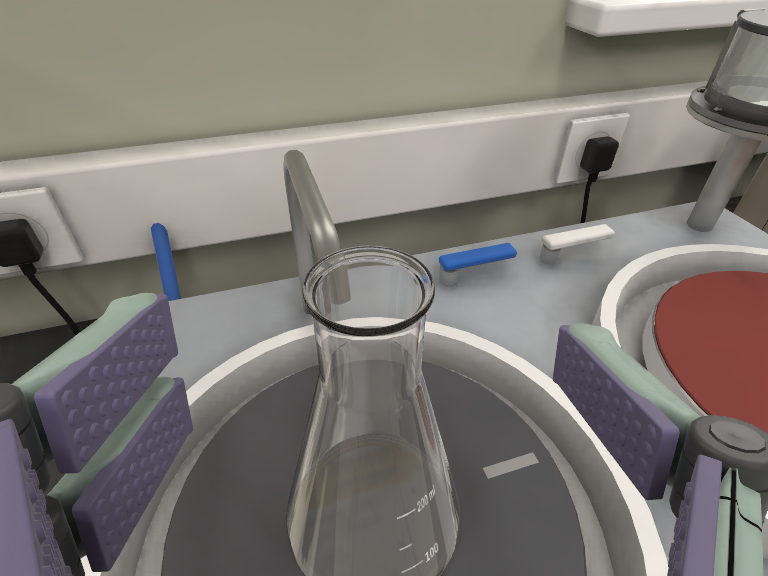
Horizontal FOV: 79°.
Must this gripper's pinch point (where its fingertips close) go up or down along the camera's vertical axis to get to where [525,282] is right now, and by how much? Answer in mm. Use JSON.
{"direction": "up", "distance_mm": 27}

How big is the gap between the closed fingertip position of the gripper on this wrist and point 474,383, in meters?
0.170

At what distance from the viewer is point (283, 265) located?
0.622 m

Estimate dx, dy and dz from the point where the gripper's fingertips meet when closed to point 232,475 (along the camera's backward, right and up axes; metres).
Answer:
(-0.110, -0.075, -0.075)

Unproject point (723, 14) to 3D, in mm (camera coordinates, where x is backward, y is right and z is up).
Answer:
(-517, 378, 305)

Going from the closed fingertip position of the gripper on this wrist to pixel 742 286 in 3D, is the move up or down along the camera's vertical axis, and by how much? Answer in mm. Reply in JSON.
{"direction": "up", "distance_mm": 24}

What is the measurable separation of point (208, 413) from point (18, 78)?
361 mm

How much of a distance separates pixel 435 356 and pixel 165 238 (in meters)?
0.332

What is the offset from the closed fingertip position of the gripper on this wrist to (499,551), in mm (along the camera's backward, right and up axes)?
(-83, 57, -99)

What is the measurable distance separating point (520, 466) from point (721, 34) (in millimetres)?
666

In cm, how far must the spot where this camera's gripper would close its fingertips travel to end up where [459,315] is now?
24.9

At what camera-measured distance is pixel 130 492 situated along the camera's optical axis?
10.4 centimetres

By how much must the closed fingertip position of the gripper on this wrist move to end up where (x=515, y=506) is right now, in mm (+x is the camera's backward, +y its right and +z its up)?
(-98, 68, -85)

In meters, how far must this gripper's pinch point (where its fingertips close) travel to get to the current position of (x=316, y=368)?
0.171

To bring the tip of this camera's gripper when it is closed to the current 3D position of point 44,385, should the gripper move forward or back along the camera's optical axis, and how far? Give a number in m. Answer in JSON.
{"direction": "back", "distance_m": 0.043}

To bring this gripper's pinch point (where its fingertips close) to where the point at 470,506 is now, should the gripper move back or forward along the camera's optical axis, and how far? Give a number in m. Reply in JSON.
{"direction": "forward", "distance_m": 0.098}

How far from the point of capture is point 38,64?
16.06 inches

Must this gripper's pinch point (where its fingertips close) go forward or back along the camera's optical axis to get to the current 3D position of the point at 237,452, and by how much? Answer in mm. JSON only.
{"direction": "forward", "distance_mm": 119}

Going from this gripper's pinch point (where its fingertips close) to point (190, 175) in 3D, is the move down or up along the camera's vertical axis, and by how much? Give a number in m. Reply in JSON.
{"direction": "up", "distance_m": 0.136}

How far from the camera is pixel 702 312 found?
0.335 metres
